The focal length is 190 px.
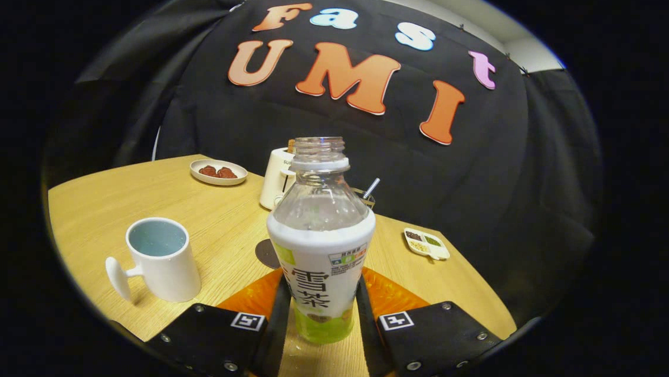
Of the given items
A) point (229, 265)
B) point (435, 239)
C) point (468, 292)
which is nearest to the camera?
point (229, 265)

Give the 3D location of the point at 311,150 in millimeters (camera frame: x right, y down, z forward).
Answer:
(-10, -19, 82)

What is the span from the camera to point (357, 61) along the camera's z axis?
0.540 m

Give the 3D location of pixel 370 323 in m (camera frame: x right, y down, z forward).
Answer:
(0.019, 0.075, 0.071)

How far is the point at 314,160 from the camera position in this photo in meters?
0.082

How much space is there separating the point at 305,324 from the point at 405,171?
0.619 meters

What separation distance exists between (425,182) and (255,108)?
693mm

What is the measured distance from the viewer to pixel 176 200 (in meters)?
0.335

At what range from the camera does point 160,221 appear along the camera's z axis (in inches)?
5.77

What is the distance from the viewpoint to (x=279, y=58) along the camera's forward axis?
0.547 m

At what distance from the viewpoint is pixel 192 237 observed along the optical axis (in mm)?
262

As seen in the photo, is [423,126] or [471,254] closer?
[423,126]

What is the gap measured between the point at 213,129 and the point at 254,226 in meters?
0.566

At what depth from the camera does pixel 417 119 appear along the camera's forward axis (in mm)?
585

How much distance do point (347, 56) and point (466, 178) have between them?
684 millimetres

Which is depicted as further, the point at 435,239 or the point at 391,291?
the point at 435,239

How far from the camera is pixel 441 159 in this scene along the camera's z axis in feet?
2.023

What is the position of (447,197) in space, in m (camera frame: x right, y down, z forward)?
(0.435, 0.040, 0.653)

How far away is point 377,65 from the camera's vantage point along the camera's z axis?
1.762ft

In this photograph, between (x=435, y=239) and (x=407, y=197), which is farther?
(x=407, y=197)

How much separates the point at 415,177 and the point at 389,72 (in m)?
0.438

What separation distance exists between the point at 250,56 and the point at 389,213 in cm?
90.7

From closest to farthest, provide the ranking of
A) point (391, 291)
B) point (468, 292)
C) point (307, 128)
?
1. point (391, 291)
2. point (468, 292)
3. point (307, 128)
